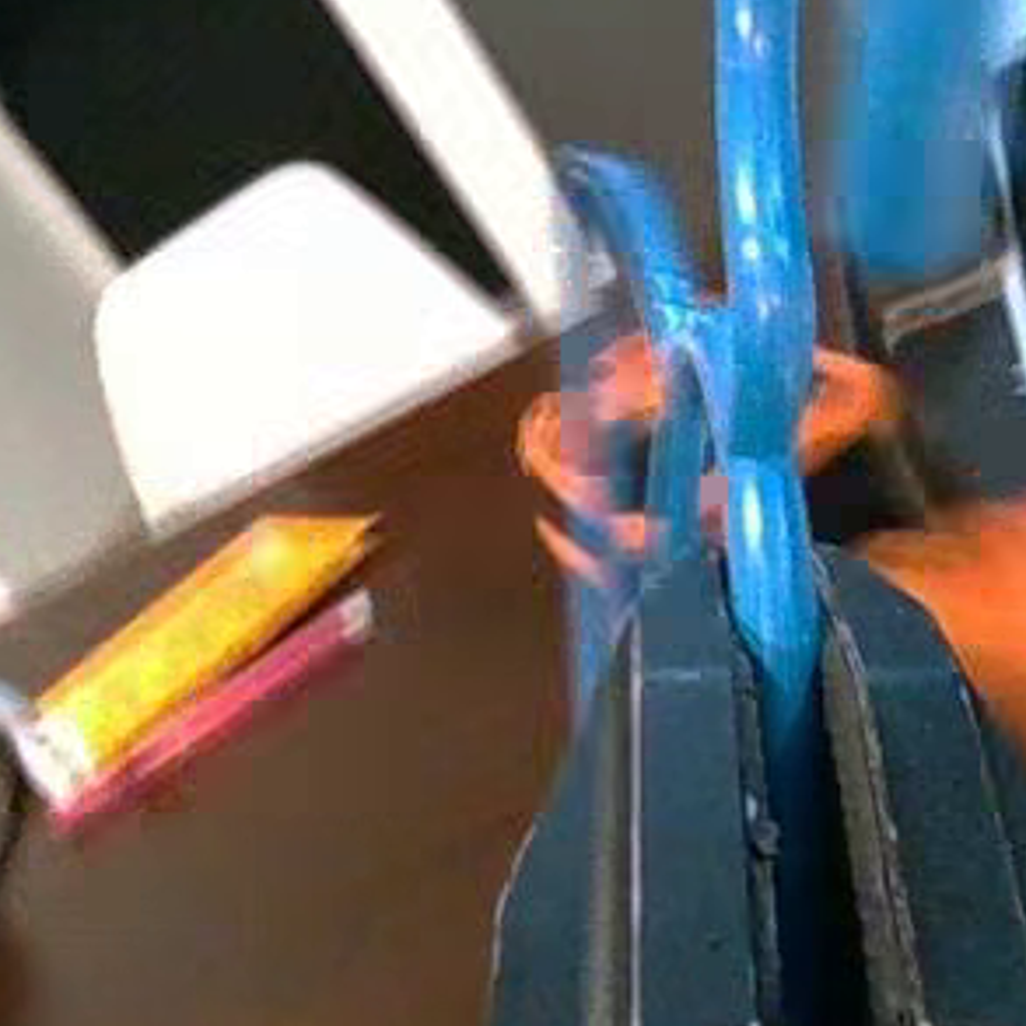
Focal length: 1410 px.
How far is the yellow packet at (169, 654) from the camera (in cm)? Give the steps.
Physical size: about 14.2 cm
Edge pixels: (50, 749), (341, 519)
Size in pixels = sqrt((341 - 50)^2 + (749 - 519)^2) = 371 px
Depth = focal length * physical size / size in pixels = 1410 * 14.2 / 371 = 54.0 cm
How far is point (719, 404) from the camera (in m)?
0.100
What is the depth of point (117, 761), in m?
0.504
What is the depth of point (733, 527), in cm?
9.4
